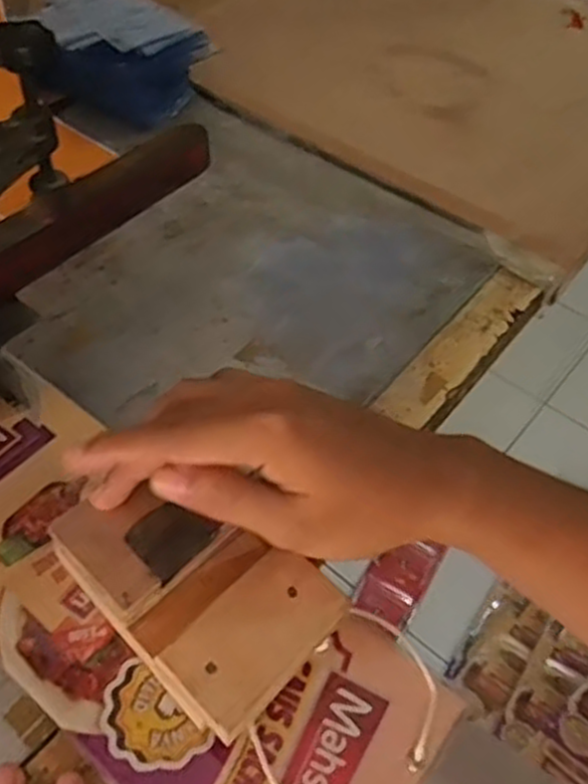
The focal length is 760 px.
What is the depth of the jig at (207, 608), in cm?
36.0
